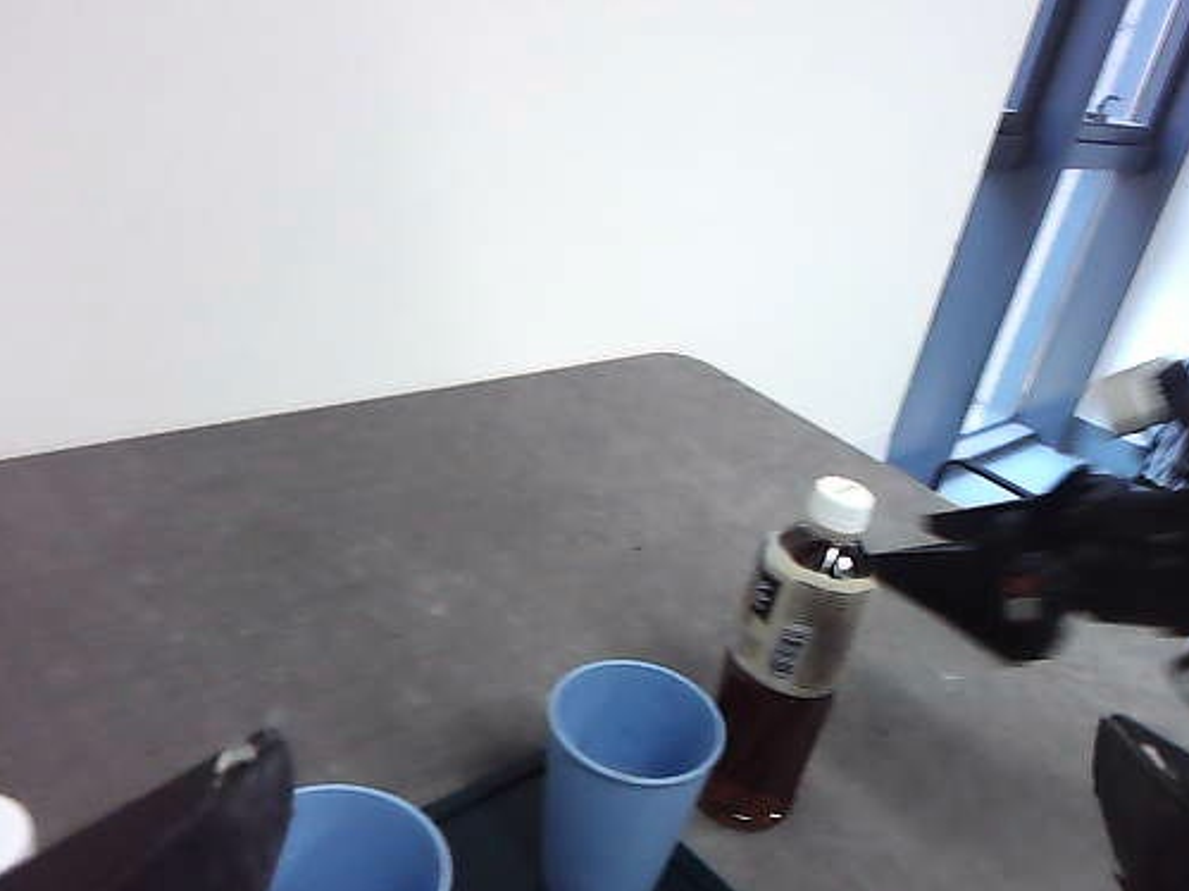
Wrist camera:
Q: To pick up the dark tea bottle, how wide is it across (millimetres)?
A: My estimate is 60 millimetres.
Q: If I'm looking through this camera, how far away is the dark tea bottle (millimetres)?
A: Its depth is about 581 millimetres.
